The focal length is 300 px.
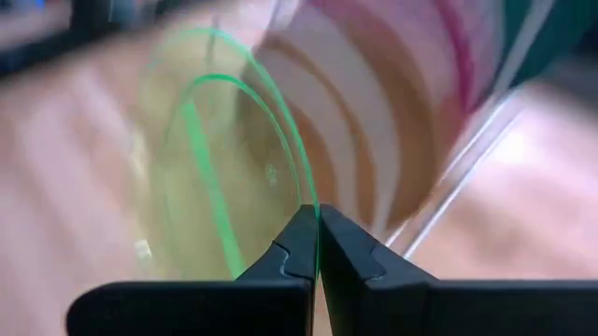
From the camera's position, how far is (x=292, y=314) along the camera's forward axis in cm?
3.5

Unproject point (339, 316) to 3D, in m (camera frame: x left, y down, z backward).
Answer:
(-0.011, 0.039, -0.077)

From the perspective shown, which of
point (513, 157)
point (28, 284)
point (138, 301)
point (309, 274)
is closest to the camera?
point (138, 301)

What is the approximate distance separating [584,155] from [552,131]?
0.136ft

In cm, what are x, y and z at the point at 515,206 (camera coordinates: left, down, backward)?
(-22.4, 4.2, -30.9)

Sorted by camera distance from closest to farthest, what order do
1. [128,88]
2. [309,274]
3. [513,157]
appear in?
[309,274]
[513,157]
[128,88]

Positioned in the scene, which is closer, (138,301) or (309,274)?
(138,301)

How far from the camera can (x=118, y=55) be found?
18.30 inches

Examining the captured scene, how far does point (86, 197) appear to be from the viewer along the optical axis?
1.034ft

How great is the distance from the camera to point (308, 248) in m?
0.07

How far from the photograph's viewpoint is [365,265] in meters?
0.06

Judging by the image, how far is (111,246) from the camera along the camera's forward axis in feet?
0.93

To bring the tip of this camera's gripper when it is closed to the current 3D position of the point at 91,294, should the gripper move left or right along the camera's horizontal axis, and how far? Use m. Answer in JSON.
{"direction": "left", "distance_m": 0.034}

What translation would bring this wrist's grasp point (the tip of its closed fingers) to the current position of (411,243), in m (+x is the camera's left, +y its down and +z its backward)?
(-0.097, 0.055, -0.178)

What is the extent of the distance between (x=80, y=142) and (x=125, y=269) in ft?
0.61

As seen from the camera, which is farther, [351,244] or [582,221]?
[582,221]

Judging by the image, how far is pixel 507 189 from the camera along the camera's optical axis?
32.2cm

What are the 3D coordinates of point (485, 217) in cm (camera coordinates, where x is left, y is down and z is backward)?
(-18.9, 5.1, -30.3)

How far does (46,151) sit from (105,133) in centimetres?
6.6

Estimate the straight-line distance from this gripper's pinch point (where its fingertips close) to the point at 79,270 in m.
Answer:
0.27

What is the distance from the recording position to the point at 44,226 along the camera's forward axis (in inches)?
11.65

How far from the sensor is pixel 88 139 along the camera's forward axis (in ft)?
1.19

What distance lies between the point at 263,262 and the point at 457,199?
0.999 feet

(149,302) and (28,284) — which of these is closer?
(149,302)

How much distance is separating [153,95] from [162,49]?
106 millimetres

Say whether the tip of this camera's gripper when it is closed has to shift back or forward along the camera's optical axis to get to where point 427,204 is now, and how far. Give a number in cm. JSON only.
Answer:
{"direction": "forward", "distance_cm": 20.2}

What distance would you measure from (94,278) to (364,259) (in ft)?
0.94
